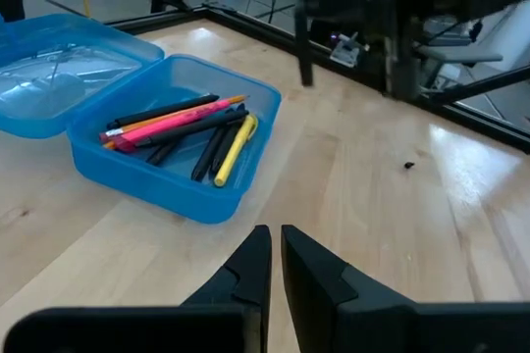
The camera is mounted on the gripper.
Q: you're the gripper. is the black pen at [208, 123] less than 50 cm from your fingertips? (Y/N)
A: Y
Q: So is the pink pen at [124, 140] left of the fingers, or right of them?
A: left
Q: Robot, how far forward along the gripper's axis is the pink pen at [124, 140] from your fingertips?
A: about 15.5 cm
